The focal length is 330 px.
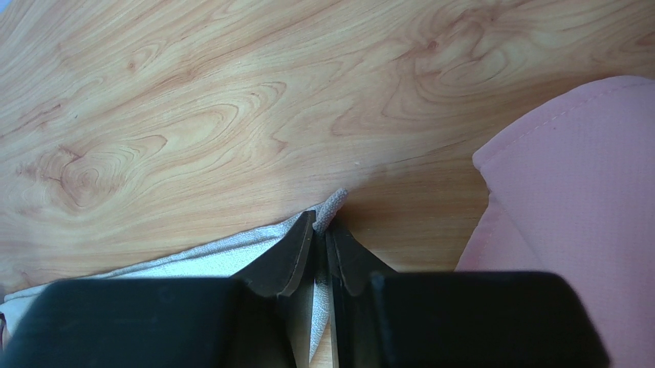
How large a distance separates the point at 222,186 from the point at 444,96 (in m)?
0.124

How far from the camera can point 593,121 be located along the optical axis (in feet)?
0.304

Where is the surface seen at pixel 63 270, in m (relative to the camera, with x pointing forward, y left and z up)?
(0.304, 0.243, -0.082)

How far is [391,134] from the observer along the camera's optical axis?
0.438ft

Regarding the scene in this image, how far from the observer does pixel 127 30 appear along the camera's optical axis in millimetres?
205

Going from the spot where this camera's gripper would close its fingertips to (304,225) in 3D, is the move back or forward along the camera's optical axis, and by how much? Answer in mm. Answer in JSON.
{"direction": "back", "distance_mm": 25}

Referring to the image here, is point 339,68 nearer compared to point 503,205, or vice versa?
point 503,205

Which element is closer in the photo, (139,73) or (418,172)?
(418,172)

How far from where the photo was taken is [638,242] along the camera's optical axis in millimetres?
88

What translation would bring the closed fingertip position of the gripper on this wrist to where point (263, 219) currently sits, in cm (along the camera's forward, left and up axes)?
(2.4, 3.1, -0.2)

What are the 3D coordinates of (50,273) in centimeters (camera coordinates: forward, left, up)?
(31.9, 26.7, -8.9)

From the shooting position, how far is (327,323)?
0.539 feet

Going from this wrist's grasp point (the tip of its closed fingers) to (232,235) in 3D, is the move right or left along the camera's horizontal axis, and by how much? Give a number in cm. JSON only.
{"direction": "left", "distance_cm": 5.1}

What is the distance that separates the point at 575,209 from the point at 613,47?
5.0cm

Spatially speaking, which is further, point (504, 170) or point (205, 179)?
point (205, 179)

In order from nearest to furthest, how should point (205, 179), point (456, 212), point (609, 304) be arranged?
point (609, 304), point (456, 212), point (205, 179)

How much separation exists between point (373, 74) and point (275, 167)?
65 mm

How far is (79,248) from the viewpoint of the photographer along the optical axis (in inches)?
11.08

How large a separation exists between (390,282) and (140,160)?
226mm

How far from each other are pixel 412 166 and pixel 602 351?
104mm

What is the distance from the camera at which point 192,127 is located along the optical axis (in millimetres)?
189

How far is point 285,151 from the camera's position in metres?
0.160

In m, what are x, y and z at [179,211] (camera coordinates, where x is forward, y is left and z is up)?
(0.207, 0.090, -0.018)

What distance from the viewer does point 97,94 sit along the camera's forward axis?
0.232 metres

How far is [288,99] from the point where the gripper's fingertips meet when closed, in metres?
0.059

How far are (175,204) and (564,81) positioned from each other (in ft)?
0.671

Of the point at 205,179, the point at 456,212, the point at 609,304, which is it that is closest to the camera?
the point at 609,304
